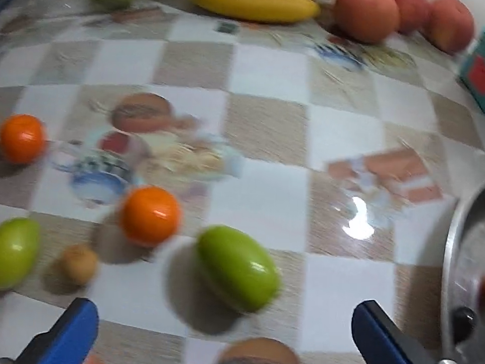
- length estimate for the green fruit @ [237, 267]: 5.3 cm.
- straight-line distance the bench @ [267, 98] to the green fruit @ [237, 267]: 14.5 cm.
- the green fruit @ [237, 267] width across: 3.5 cm.
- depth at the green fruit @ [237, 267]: 15.3 cm.
